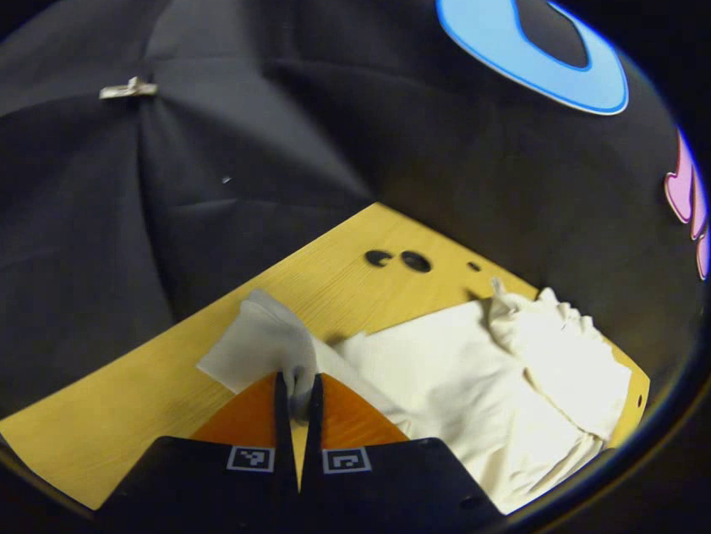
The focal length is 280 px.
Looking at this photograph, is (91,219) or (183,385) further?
(91,219)

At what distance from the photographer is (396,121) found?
0.371 meters

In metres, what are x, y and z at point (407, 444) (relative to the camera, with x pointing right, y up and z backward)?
(0.021, -0.065, -0.069)

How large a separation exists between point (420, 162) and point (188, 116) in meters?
0.424

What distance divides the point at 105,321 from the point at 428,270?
0.683m

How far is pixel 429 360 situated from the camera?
0.264 meters

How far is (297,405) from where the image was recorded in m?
0.110

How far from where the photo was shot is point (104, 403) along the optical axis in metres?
0.117

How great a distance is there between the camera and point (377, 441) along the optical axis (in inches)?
3.04

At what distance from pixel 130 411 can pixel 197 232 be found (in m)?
0.456

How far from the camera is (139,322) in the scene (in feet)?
1.565

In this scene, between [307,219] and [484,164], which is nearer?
[484,164]

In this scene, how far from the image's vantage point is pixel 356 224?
1.479 feet

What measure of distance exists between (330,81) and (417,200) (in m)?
0.285

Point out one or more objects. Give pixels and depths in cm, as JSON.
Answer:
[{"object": "white garment", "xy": [473, 371], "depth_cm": 25.9}, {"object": "table", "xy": [135, 396], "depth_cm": 13.8}]

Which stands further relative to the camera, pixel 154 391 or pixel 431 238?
pixel 431 238

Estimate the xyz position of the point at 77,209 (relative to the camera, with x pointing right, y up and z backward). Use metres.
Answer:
(-0.497, 0.119, -0.283)

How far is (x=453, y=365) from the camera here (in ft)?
0.872
